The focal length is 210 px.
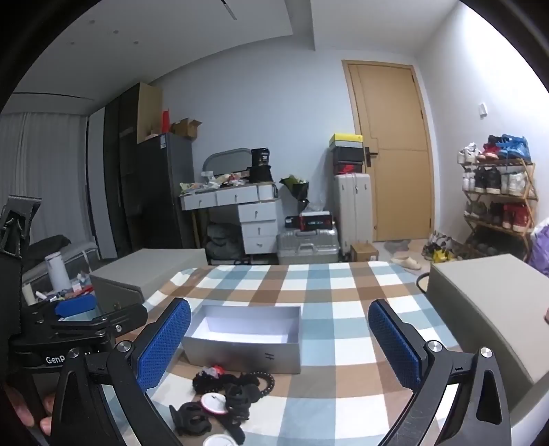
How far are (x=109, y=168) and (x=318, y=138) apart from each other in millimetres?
2643

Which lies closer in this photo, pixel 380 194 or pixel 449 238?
pixel 449 238

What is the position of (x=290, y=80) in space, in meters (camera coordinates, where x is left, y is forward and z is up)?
(-0.164, 1.992, 1.603)

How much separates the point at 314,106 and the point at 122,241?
2873 mm

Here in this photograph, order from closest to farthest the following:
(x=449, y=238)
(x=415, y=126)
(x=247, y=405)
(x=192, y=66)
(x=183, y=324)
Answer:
(x=183, y=324), (x=247, y=405), (x=449, y=238), (x=415, y=126), (x=192, y=66)

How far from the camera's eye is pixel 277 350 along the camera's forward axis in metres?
0.241

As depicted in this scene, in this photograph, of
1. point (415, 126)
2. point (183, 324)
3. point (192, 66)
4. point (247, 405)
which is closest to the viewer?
point (183, 324)

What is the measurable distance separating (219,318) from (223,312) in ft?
0.064

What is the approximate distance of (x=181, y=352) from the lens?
30.1 cm

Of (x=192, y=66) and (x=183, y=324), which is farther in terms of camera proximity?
(x=192, y=66)

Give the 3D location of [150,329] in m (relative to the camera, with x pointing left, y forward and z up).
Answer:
(0.056, 0.074, -0.046)

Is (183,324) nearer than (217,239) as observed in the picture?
Yes

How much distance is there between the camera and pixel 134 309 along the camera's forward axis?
0.130 metres

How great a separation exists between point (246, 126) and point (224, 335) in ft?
7.358

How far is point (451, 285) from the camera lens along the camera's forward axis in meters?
0.314

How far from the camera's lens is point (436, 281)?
383 mm

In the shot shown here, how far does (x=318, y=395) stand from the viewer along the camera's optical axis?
20.4cm

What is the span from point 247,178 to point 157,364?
79.97 inches

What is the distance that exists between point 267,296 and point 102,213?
3.030 metres

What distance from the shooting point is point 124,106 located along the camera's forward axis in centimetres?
194.5

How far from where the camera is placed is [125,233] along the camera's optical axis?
228.0 cm

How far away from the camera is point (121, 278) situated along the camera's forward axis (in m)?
0.548

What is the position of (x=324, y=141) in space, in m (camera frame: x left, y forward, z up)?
(-0.507, 2.067, 0.857)
